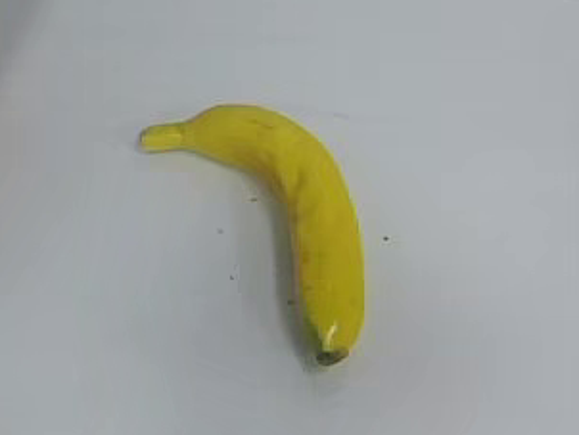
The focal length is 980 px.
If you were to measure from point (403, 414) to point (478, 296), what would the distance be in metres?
0.083

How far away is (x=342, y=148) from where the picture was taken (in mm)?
563

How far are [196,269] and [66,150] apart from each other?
11.8 cm

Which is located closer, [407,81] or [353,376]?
[353,376]

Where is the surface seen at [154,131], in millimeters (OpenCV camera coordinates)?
(-75, -48, 549)

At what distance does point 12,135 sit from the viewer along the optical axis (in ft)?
1.849

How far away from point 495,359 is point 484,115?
0.185 metres

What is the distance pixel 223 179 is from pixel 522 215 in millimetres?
164

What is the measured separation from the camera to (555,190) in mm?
541

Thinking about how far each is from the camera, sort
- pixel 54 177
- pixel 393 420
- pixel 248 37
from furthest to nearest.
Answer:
pixel 248 37 > pixel 54 177 > pixel 393 420

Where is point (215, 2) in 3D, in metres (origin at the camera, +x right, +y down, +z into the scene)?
(-0.049, -0.144, 0.667)

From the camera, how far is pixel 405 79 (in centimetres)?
61.2

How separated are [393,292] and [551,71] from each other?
0.722 ft

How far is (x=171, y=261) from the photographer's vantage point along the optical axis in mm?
497

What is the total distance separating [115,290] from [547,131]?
0.885ft

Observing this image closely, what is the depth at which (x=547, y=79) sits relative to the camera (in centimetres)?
61.4

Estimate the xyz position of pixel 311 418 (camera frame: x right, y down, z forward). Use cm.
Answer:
(1.0, 8.9, 43.0)

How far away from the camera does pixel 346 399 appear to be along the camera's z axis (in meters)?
0.438

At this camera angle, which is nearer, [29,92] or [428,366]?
[428,366]

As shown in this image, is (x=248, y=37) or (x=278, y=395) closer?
(x=278, y=395)

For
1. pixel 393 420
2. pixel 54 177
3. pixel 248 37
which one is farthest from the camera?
pixel 248 37

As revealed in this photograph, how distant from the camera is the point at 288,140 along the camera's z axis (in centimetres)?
51.5

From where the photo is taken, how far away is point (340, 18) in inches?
25.99
